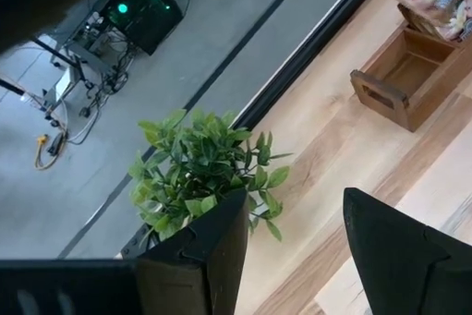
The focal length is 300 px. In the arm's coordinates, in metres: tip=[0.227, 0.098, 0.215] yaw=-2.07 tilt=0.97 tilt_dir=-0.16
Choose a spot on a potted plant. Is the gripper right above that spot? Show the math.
Potted plant: at (199, 166)
Spot straight below the gripper: (387, 282)
Offset right in the image ≈ -0.144 m
Offset up in the image ≈ 0.103 m
Image right, in the arm's axes = (cos(yaw), sin(yaw)) = (cos(-2.07), sin(-2.07)) = (-0.479, -0.878)
Image up, in the arm's axes = (-sin(yaw), cos(yaw)) = (0.878, -0.479)
Move = offset right × image right + offset up × image up = -0.144 × (-0.479, -0.878) + 0.103 × (0.878, -0.479) = (0.159, 0.077) m
New position = tip + move = (0.227, 0.098) + (0.159, 0.077) = (0.386, 0.175) m
Distance to move = √(0.159² + 0.077²) = 0.177 m
Lined up (within 0.02 m)? 0.177 ≥ 0.02, so no
